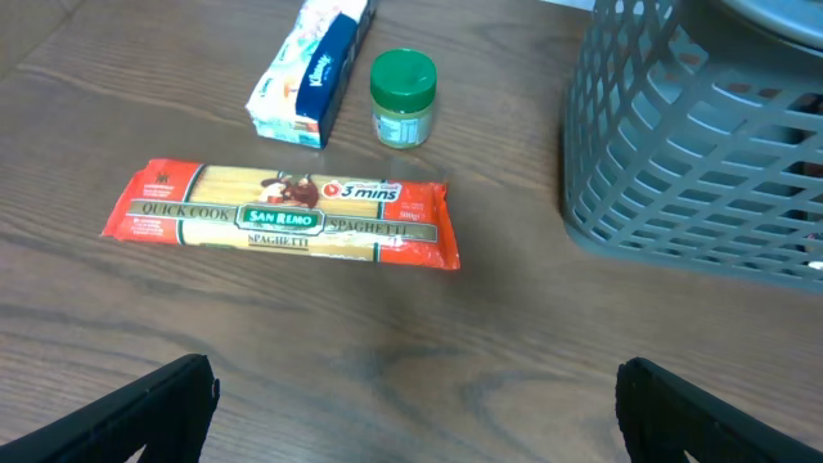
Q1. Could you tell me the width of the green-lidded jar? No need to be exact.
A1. 6 centimeters

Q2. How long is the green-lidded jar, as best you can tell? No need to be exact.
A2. 10 centimeters

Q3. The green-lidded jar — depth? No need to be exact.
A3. 40 centimeters

